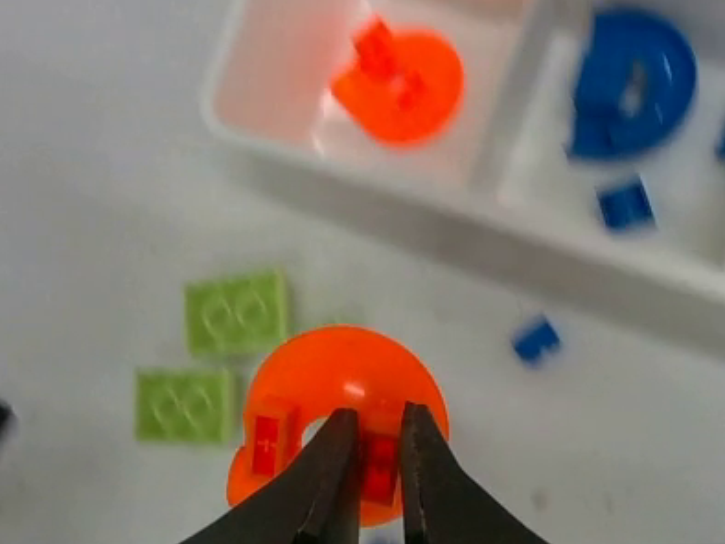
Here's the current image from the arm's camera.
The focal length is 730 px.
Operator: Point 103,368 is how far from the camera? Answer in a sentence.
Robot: In camera coordinates, point 103,368 has a depth of 0.350 m.
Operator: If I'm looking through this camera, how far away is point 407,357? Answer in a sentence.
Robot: The z-distance from the camera to point 407,357 is 0.154 m.
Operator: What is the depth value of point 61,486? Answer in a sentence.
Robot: Point 61,486 sits 0.351 m from the camera.
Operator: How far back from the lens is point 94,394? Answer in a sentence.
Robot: From the viewpoint of this photo, point 94,394 is 0.350 m away.
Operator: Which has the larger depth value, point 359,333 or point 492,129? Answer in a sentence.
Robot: Between point 492,129 and point 359,333, the one that lies farther from the camera is point 492,129.
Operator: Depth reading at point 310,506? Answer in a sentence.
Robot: The distance between the camera and point 310,506 comes out to 0.091 m.
